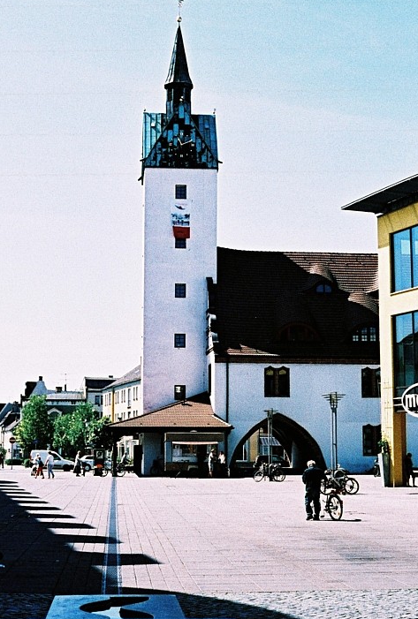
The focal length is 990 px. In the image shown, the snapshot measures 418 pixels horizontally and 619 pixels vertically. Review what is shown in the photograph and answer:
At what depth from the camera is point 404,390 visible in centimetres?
3748

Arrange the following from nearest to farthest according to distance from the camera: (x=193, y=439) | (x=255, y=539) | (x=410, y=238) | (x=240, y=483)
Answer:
(x=255, y=539), (x=410, y=238), (x=240, y=483), (x=193, y=439)

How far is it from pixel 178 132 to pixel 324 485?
40974mm

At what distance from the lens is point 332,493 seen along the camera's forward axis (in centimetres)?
2460

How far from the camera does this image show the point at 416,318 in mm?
36502

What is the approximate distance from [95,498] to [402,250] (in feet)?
48.5

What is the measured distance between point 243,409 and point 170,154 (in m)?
18.0

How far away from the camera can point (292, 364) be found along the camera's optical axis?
61.5 m

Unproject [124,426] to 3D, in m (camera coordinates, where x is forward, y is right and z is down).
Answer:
(58.38, -5.00, 6.88)

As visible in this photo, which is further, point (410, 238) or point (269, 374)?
point (269, 374)

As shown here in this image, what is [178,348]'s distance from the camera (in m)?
64.0

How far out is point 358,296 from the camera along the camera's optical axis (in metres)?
65.6

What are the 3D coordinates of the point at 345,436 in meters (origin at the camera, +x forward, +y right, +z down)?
(61.25, 8.47, 7.87)

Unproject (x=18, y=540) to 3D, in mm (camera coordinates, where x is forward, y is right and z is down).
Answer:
(19367, -3736, 4532)

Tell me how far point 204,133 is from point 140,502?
1604 inches

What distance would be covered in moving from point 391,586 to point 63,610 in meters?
4.56

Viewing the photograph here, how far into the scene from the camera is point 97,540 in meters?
19.1

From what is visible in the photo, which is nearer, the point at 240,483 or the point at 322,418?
the point at 240,483

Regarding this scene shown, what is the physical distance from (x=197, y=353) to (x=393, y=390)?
27014mm

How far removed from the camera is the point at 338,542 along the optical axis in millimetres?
18746

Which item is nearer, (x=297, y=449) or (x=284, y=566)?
(x=284, y=566)

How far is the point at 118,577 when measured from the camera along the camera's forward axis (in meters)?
13.9

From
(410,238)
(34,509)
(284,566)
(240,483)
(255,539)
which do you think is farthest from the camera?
(240,483)
